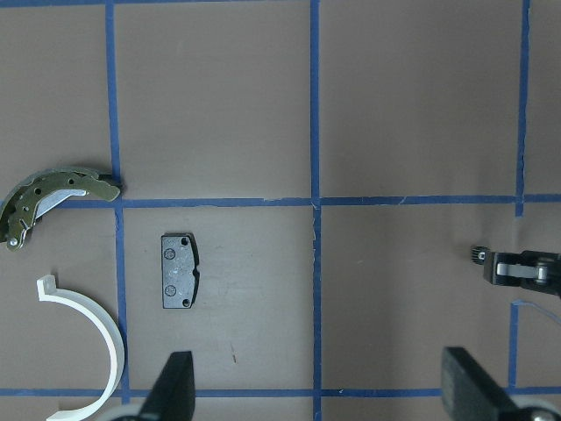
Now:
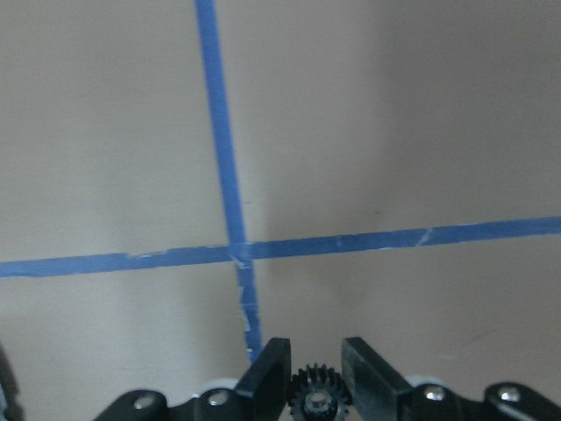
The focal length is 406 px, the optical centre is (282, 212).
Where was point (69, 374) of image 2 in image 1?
[226, 256]
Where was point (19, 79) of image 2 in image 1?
[223, 114]
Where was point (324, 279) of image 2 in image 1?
[354, 217]
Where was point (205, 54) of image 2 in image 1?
[308, 110]
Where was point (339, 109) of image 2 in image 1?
[366, 138]
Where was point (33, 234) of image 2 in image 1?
[219, 185]
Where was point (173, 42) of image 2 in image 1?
[295, 104]
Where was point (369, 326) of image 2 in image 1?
[373, 242]
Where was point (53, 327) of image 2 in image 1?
[221, 231]
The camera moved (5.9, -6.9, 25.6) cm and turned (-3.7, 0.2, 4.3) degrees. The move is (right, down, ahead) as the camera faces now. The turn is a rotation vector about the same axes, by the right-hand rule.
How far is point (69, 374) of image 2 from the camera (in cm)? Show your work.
Same point in image 1: (226, 256)
Lens distortion: small
With the camera's turn undone = (226, 256) rotated by (3.7, -0.2, -4.3) degrees = (227, 234)
Disparity in x = 227 - 69 = 158 px
Pixels from centre = 227 - 282 = -55 px
Depth = (focal length * move right - pixels from centre * move ahead) / disparity = (406 * 5.9 - (-55) * 25.6) / 158 = (2395.4 - (-1408)) / 158 = 3803.4 / 158 = 24.1 cm
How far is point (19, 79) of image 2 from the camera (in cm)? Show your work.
Same point in image 1: (223, 114)
Lens distortion: small
With the camera's turn undone = (223, 114) rotated by (3.7, -0.2, -4.3) degrees = (212, 91)
Disparity in x = 212 - 19 = 193 px
Pixels from centre = 212 - 282 = -70 px
Depth = (focal length * move right - pixels from centre * move ahead) / disparity = (406 * 5.9 - (-70) * 25.6) / 193 = (2395.4 - (-1792)) / 193 = 4187.4 / 193 = 21.7 cm
